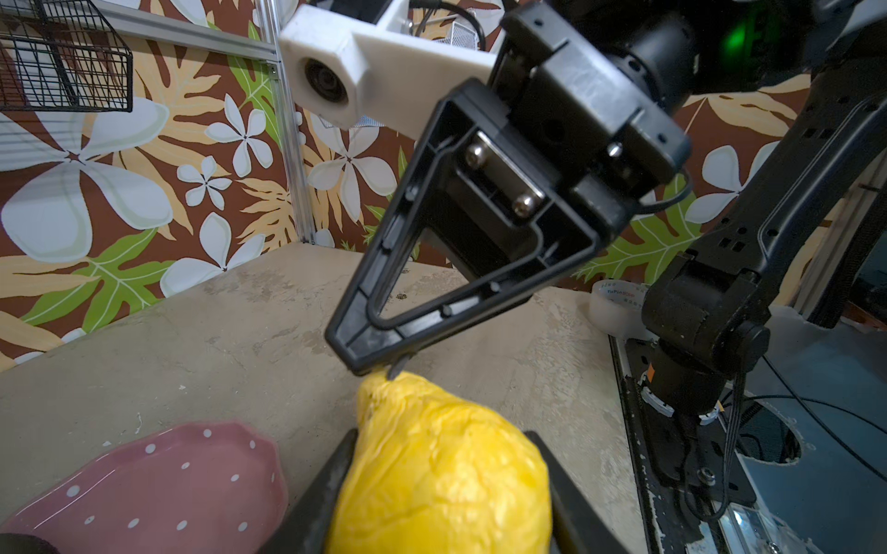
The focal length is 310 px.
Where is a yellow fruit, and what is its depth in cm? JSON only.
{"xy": [445, 487], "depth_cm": 5.8}
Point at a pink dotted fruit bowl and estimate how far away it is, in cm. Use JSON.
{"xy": [189, 489], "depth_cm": 25.2}
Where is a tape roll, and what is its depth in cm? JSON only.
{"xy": [617, 297], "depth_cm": 46.6}
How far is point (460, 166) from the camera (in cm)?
10.3
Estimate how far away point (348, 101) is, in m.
0.14
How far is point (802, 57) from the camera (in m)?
0.14
